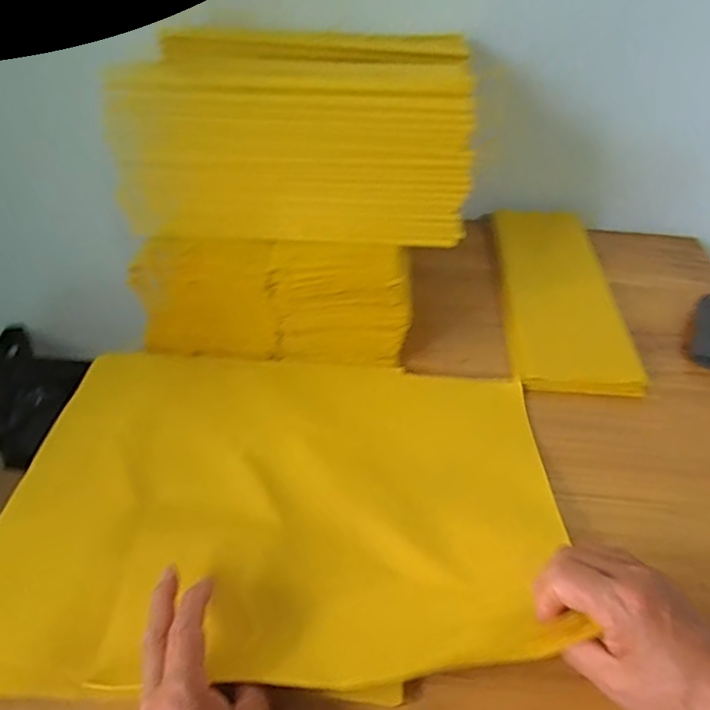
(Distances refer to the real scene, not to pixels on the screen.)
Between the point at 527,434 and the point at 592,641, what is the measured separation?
0.21 meters

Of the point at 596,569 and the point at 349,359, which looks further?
the point at 349,359

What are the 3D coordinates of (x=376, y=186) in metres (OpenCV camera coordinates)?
(0.019, -0.151, 0.505)

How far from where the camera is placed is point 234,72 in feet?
1.63

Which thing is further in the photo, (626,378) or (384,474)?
(626,378)

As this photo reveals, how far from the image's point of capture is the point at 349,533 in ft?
1.41

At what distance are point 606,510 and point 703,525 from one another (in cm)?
7.7

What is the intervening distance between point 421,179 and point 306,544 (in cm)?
32.2

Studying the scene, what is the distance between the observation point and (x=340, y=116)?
479 mm

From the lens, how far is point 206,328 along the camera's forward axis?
1.814ft

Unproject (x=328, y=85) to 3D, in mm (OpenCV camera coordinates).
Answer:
(-23, -229, 478)

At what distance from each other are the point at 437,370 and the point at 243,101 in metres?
0.31

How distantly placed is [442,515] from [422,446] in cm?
6.7

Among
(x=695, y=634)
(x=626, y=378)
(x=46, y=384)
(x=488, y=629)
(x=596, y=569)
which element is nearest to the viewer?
(x=695, y=634)

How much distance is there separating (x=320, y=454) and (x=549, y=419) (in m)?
0.22

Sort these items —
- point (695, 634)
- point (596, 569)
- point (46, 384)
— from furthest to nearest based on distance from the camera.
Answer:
1. point (46, 384)
2. point (596, 569)
3. point (695, 634)

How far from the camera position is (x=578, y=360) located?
57.5 cm

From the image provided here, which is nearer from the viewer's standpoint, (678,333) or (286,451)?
(286,451)

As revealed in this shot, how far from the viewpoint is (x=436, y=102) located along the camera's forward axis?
468 mm

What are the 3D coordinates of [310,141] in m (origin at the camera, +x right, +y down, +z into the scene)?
(-0.038, -0.186, 0.489)

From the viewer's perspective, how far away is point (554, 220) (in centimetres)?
75.3

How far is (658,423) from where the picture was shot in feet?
1.75

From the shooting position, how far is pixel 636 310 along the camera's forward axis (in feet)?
2.17
